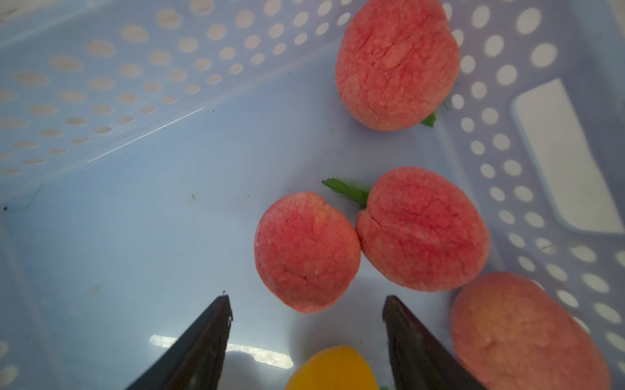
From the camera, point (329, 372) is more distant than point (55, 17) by 48mm.
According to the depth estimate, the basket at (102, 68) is 91mm from the camera.
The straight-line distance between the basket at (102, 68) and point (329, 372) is 176mm.
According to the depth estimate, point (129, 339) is 148mm from the camera.
